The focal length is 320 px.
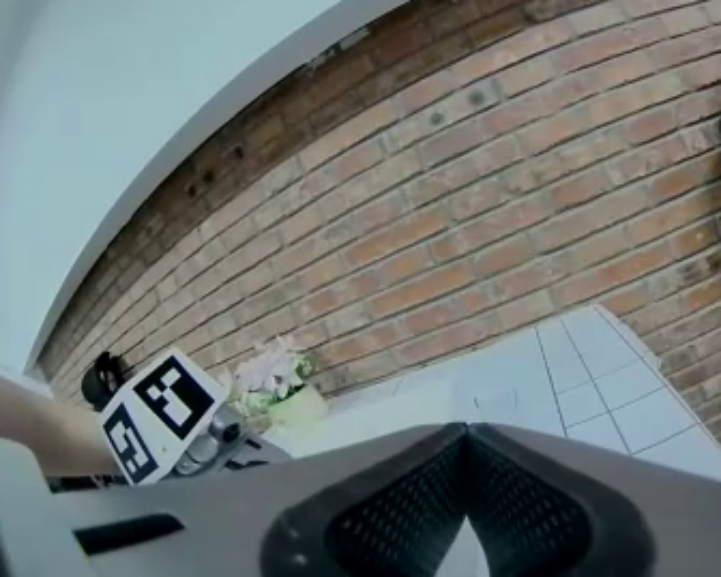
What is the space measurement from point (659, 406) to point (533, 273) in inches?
14.34

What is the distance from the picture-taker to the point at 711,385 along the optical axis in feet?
1.381

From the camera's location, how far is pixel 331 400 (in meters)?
0.789

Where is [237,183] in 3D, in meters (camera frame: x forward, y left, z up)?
(0.790, 0.309, 0.249)

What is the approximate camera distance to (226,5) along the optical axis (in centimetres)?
55.0

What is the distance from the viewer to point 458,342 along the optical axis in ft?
2.100

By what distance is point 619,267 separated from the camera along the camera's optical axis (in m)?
0.469

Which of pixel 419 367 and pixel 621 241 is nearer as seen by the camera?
pixel 621 241

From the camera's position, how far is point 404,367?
708mm

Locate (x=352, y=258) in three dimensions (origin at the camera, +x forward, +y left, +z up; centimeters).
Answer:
(69.7, 1.7, 6.3)

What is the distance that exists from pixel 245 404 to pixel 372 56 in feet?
2.411

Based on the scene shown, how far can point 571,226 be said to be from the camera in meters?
0.494

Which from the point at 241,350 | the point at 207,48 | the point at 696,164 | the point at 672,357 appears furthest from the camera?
the point at 241,350

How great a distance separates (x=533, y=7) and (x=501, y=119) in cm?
24.2

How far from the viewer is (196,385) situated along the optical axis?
10.28 inches

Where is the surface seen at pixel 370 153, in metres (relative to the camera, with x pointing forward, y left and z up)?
(0.629, -0.011, 0.270)

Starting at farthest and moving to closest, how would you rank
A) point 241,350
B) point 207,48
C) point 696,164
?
1. point 241,350
2. point 207,48
3. point 696,164

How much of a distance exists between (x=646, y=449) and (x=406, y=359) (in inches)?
20.78

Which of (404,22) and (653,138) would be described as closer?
(653,138)

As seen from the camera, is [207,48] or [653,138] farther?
[207,48]

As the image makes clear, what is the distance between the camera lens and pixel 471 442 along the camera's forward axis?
0.094 m

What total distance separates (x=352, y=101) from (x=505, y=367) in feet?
1.941

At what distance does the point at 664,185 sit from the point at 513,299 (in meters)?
0.368
